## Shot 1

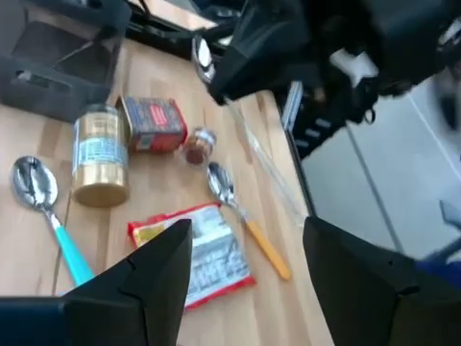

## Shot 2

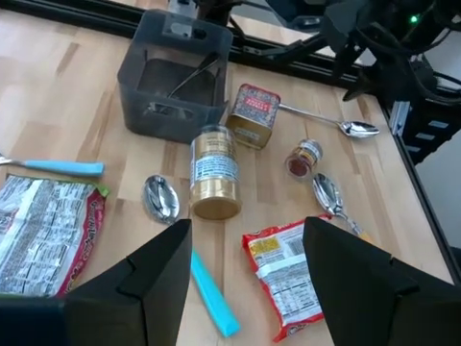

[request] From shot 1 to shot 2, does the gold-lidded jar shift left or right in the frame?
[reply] right
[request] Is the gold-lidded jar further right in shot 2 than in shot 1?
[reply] yes
